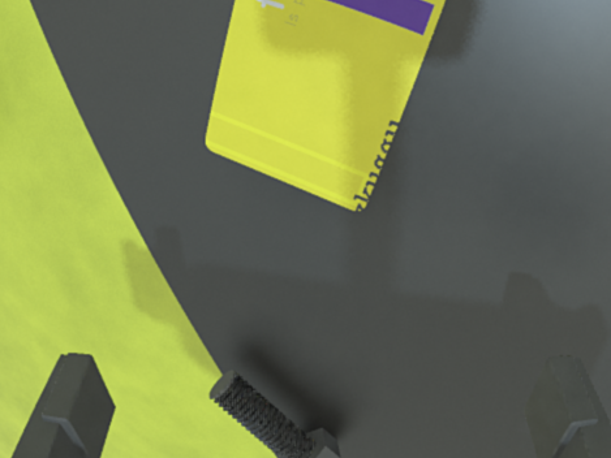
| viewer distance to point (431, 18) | 12.1 centimeters |
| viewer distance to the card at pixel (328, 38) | 13.2 centimeters |
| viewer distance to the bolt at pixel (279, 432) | 20.3 centimeters |
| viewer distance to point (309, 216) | 16.4 centimeters |
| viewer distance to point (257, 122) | 15.2 centimeters |
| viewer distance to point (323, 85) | 13.9 centimeters |
